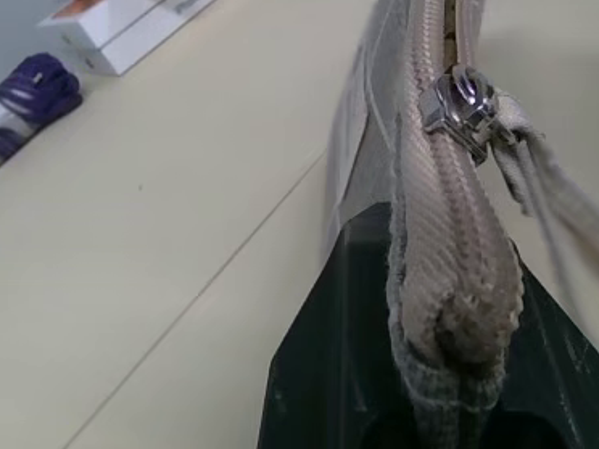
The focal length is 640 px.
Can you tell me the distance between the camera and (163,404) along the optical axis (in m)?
0.23

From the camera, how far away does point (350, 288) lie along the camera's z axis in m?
0.07

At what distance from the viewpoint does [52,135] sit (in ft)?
1.67

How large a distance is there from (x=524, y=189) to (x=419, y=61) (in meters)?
0.02

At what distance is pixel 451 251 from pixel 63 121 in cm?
51.2

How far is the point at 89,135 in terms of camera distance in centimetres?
47.0

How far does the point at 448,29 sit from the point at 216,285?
0.627 ft

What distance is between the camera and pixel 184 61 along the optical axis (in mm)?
491

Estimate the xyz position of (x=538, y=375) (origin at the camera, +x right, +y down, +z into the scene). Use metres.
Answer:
(0.023, 0.015, 0.060)

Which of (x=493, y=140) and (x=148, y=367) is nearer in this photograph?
(x=493, y=140)

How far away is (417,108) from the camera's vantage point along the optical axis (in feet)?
0.25

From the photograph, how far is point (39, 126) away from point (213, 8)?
176mm

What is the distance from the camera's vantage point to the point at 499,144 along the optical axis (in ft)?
0.24

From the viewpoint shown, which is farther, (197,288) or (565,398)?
(197,288)

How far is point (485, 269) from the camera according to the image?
0.06 meters

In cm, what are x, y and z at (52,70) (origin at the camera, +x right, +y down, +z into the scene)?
(-19.6, -12.4, 51.3)

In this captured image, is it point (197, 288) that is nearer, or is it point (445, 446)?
point (445, 446)

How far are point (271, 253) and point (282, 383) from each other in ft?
0.65

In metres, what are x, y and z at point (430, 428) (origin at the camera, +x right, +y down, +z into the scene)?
(0.012, 0.019, 0.060)

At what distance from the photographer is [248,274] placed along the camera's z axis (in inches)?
10.17
